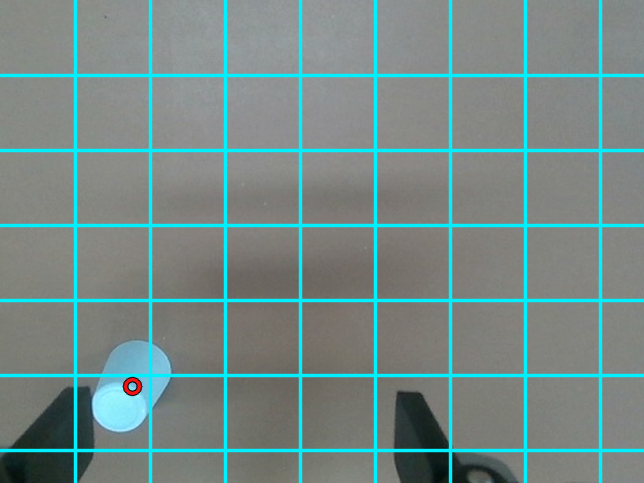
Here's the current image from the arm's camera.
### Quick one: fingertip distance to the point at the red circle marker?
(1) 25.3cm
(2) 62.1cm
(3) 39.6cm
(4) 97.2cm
3

